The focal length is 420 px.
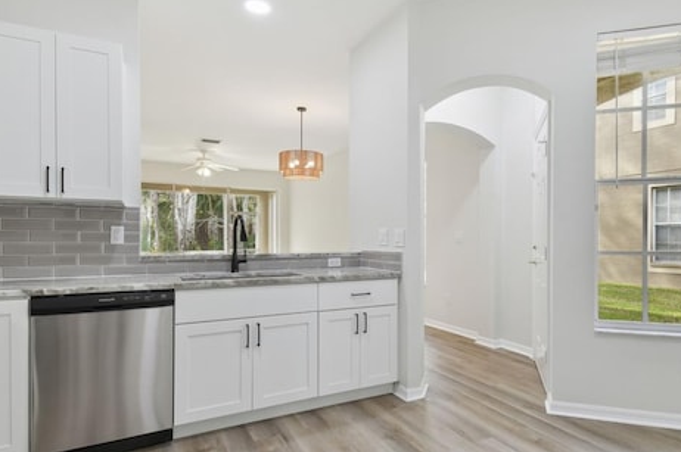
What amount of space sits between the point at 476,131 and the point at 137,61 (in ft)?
10.1

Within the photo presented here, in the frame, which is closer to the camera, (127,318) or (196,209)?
(127,318)

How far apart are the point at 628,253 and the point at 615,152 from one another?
2.23ft

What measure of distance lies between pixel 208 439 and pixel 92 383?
70cm

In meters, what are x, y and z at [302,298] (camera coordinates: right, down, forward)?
(-0.24, 0.48, 2.74)

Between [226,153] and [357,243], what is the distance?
5.33m

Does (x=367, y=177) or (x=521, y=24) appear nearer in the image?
(x=521, y=24)

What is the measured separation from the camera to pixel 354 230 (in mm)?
3691

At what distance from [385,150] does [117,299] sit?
206cm

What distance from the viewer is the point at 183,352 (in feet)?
7.88

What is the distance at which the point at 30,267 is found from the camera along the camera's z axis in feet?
8.44

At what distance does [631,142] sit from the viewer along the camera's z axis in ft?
8.65

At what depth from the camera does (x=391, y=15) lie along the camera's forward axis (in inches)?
128

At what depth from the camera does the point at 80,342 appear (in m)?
2.19

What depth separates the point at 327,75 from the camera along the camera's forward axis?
452 centimetres

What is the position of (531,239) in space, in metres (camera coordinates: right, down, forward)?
(1.90, 0.14, 3.97)

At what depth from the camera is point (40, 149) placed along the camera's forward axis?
239 centimetres

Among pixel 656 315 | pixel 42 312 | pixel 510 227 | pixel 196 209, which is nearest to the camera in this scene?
pixel 42 312

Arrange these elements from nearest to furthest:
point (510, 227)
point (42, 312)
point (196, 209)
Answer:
point (42, 312), point (510, 227), point (196, 209)

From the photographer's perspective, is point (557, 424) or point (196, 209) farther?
point (196, 209)

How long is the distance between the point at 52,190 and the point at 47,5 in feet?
3.85

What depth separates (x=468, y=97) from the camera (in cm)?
421

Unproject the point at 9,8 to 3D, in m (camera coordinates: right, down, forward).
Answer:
(-1.89, -1.25, 2.62)
